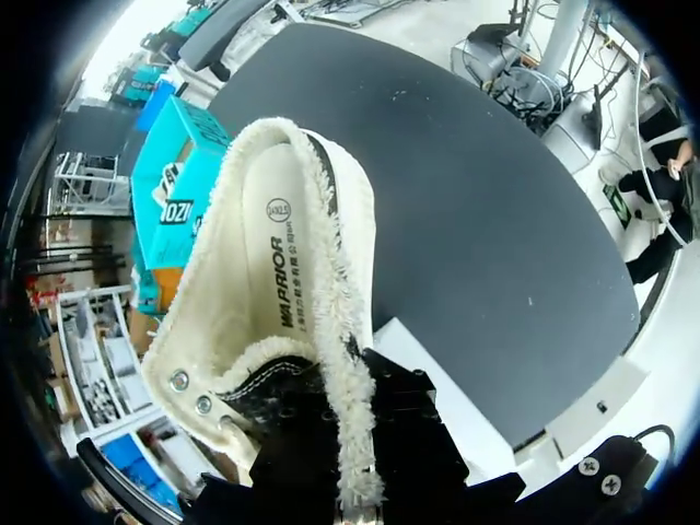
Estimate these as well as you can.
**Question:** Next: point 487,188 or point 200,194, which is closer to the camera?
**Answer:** point 487,188

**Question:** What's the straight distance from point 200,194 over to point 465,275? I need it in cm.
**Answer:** 46.2 cm

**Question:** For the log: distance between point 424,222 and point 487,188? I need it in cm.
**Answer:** 10.8 cm

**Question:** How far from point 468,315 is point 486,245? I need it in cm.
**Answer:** 10.2 cm

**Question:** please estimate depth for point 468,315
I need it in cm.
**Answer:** 29.8 cm

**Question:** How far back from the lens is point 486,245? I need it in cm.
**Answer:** 28.5 cm

